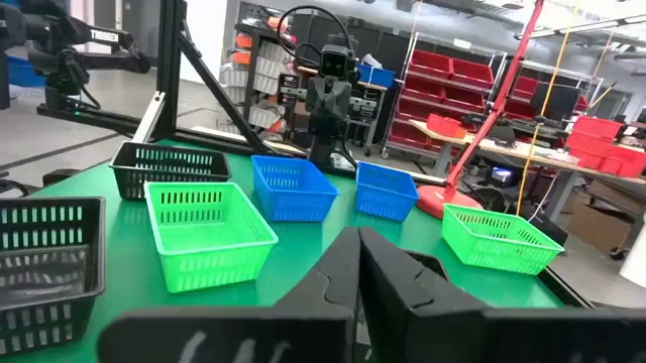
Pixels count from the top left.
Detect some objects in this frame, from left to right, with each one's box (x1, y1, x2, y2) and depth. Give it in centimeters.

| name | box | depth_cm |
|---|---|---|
| black plastic basket | [0, 198, 105, 358] | 31.9 |
| black plastic basket | [110, 141, 231, 200] | 50.7 |
| green plastic basket | [144, 183, 278, 292] | 41.5 |
| blue plastic basket | [251, 156, 338, 222] | 60.8 |
| blue plastic bin | [355, 162, 419, 221] | 55.6 |
| red plastic bin | [389, 122, 430, 149] | 445.7 |
| red plastic bin | [402, 77, 445, 103] | 407.8 |
| red plastic bin | [409, 50, 453, 79] | 392.1 |
| red stand | [417, 0, 544, 219] | 66.3 |
| green plastic basket | [442, 205, 564, 275] | 46.5 |
| red plastic bin | [443, 88, 484, 113] | 385.6 |
| red plastic bin | [451, 58, 494, 89] | 381.2 |
| red plastic bin | [512, 77, 539, 99] | 380.0 |
| computer monitor | [530, 83, 581, 121] | 334.0 |
| cardboard box | [567, 204, 634, 253] | 307.3 |
| red plastic bin | [569, 148, 604, 169] | 247.2 |
| red plastic bin | [573, 116, 622, 140] | 239.5 |
| cardboard box | [587, 180, 646, 215] | 292.9 |

